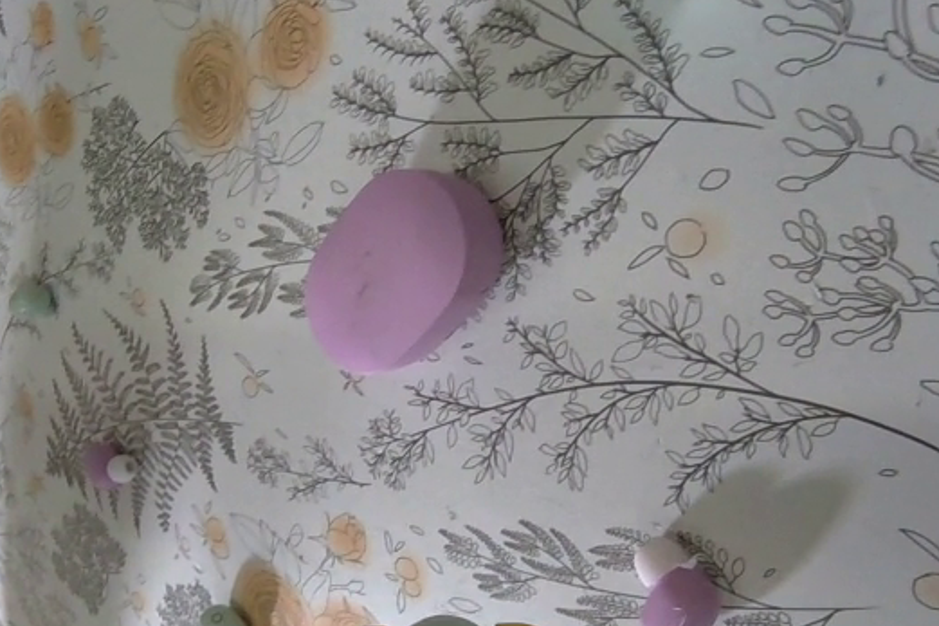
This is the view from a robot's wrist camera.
range to the pale purple case @ (404, 267) (inches) = 6.8
the pale purple case @ (404, 267) longest visible dimension (inches) = 2.4
the pale purple case @ (404, 267) physical width (inches) = 1.6
